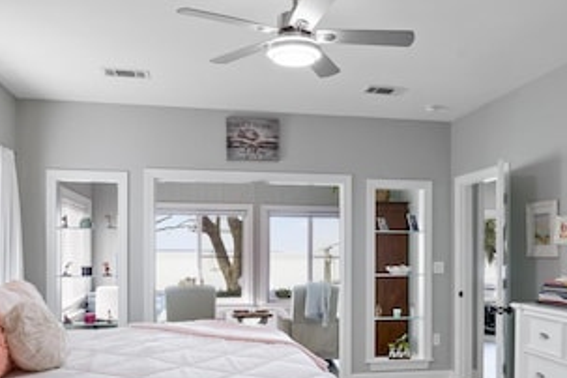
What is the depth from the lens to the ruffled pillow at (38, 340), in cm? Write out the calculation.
Edges: (31, 300), (31, 372)
Physical size across the line of sight ≈ 29.7 cm
Size in pixels = 372 - 300 = 72 px
Focal length ≈ 540 px
Depth = focal length * physical size / size in pixels = 540 * 29.7 / 72 = 222.8 cm
